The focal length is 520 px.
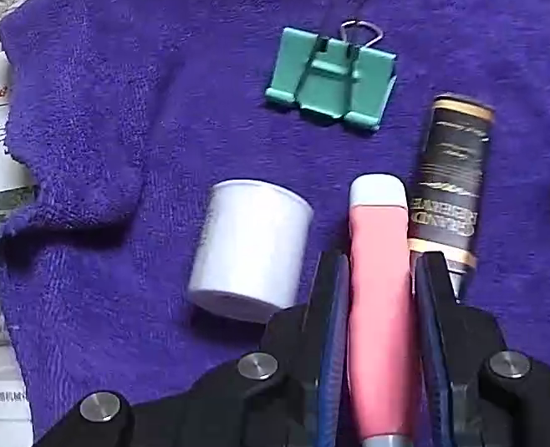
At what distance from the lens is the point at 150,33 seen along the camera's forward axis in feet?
0.614

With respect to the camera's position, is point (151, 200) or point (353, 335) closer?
point (353, 335)

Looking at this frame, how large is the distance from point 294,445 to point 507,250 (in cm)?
10.8

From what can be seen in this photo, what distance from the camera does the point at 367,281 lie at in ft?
0.396

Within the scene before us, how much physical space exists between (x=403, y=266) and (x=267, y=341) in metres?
0.042

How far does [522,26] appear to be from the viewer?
19.7 cm

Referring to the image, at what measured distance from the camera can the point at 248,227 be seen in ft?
0.434

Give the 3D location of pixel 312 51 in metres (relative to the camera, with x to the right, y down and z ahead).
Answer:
(0.012, -0.058, 0.168)

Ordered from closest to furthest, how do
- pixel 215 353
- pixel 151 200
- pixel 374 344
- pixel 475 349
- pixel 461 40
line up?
pixel 475 349, pixel 374 344, pixel 215 353, pixel 151 200, pixel 461 40

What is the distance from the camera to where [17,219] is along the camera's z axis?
11.7cm

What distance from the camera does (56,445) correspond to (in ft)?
0.231

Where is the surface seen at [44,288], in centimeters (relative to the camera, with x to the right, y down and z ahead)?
(-5.9, 1.8, 12.2)

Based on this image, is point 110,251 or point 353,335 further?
point 110,251

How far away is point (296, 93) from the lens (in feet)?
0.578

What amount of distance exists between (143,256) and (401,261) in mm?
80

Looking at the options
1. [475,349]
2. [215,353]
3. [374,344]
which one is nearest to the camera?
[475,349]

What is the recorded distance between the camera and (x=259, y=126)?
179 millimetres

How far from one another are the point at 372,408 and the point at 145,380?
2.29 inches

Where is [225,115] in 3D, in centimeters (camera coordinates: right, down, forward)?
(-1.8, -3.8, 18.1)

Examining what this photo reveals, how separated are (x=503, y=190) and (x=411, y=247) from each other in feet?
0.145

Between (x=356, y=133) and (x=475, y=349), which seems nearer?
(x=475, y=349)

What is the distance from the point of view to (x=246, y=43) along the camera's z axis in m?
0.196

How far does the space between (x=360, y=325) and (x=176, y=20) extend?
14.3 cm
